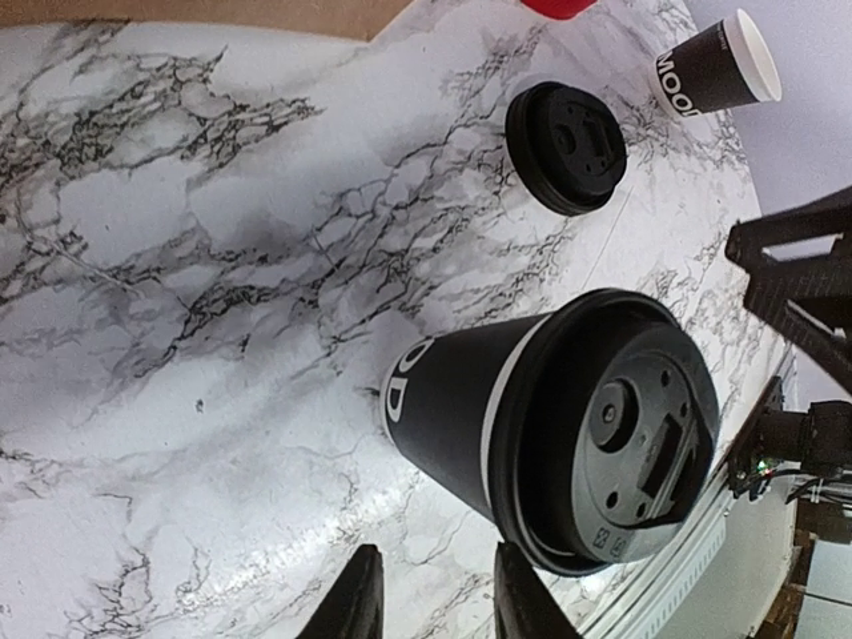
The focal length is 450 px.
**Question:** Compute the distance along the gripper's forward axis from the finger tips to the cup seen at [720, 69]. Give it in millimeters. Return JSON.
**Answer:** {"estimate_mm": 281}

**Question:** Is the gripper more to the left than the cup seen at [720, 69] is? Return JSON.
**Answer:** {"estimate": true}

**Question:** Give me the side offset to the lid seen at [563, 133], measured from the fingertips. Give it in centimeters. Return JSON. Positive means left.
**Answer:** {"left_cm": -7.7}

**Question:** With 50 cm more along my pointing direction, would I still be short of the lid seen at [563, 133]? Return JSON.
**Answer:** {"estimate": false}

